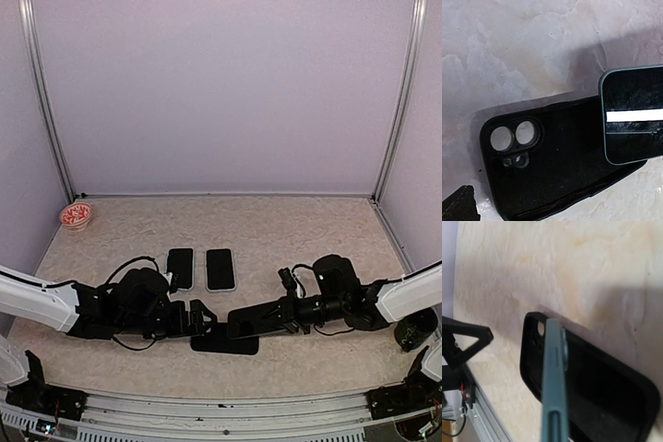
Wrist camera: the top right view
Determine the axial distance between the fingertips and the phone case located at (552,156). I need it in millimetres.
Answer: Looks like 60 mm.
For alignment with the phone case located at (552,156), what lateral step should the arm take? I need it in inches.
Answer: It comes to 0.6 in to the left.
